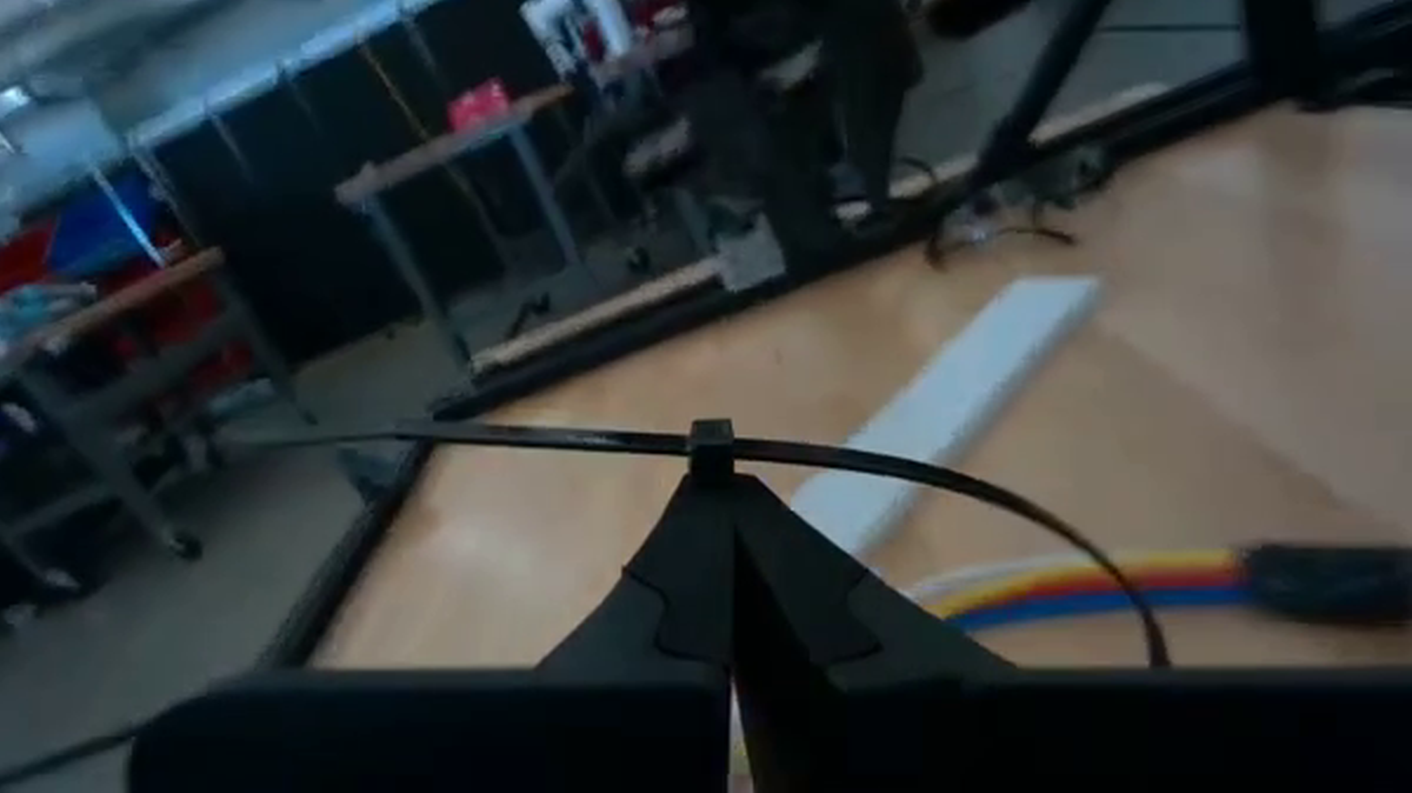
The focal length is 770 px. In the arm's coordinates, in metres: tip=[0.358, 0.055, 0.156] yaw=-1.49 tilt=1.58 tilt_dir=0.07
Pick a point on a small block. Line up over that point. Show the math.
Small block: pixel (709, 438)
Spot straight below the gripper: (734, 509)
Error right in the picture ≈ 0.000 m
Error up in the picture ≈ 0.001 m
Picture right, in the arm's axes = (cos(yaw), sin(yaw)) = (cos(-1.49), sin(-1.49)) = (0.081, -0.997)
Picture up, in the arm's axes = (-sin(yaw), cos(yaw)) = (0.997, 0.081)
Move = error right × picture right + error up × picture up = 0.000 × (0.081, -0.997) + 0.001 × (0.997, 0.081) = (0.001, 0.000) m
New position = tip + move = (0.358, 0.055) + (0.001, 0.000) = (0.359, 0.055) m
Length of the move = √(0.001² + 0.000²) = 0.001 m
Lined up before moving (within 0.02 m)? 0.001 < 0.02, so yes
